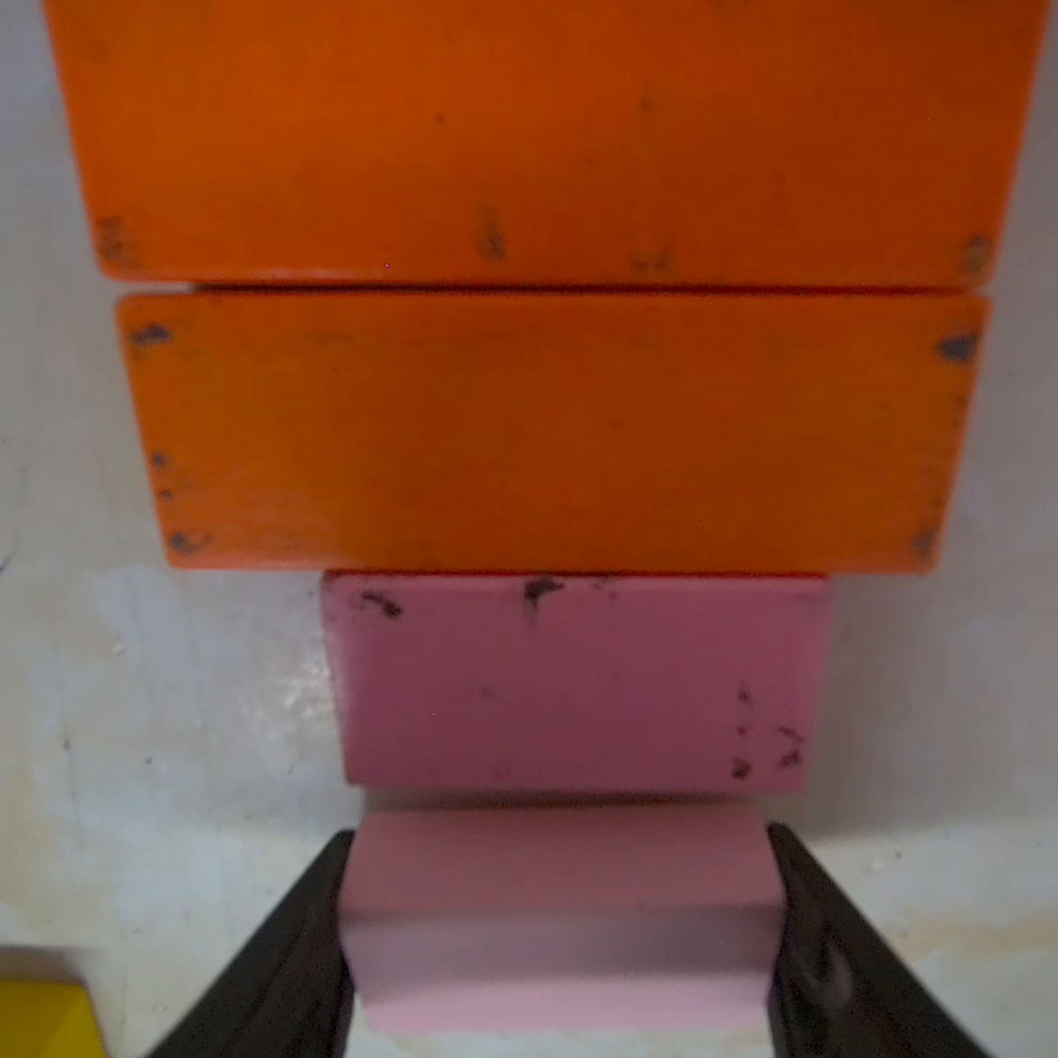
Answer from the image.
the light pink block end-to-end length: 0.06 m
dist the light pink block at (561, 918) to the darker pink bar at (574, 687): 0.03 m
